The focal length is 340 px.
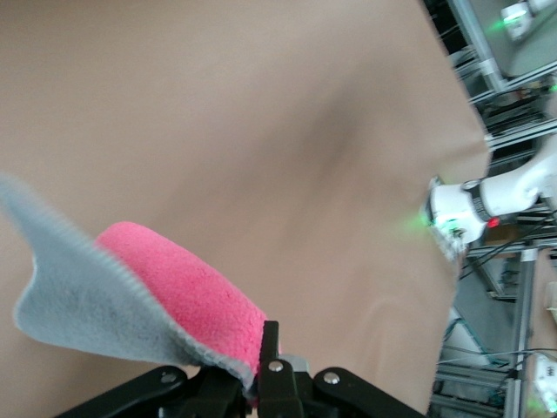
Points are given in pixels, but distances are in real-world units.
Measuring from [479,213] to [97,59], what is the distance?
1.01 m

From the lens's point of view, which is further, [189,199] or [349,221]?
[349,221]

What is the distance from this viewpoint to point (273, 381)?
108 mm

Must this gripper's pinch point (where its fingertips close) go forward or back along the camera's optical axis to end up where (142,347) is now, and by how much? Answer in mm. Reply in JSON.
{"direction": "back", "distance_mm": 20}

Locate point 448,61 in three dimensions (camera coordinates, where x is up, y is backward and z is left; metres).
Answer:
(0.611, -1.349, -0.675)

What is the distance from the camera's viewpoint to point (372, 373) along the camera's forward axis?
724 millimetres

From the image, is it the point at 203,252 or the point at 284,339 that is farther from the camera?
the point at 284,339

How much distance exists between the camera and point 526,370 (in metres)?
1.30

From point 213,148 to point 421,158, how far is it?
2.404 feet

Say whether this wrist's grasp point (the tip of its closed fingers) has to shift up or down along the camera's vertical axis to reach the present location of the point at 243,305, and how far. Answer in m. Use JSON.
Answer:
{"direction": "up", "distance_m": 0.023}

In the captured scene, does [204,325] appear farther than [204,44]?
No

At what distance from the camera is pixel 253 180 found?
618mm

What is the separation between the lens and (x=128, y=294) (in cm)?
14.3

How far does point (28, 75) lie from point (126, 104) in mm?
117

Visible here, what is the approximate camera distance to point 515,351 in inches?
54.39

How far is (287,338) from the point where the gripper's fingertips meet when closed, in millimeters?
466

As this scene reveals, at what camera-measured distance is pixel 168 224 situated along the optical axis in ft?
1.65

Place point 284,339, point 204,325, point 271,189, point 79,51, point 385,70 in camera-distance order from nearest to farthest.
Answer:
point 204,325
point 79,51
point 284,339
point 271,189
point 385,70

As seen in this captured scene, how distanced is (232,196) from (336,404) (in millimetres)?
501

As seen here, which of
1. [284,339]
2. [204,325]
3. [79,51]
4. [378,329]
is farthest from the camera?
[378,329]

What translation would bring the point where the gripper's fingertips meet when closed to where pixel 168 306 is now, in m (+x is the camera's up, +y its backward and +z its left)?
(0.023, 0.025, 0.036)

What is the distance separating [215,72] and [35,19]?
264mm

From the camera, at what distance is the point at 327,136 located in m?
0.78

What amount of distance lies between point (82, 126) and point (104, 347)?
39.3 cm

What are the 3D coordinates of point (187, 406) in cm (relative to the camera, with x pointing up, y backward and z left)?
(-5.2, -9.0, 2.5)

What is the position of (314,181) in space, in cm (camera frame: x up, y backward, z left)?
(6.6, -72.0, -7.1)

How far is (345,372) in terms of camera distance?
0.11 metres
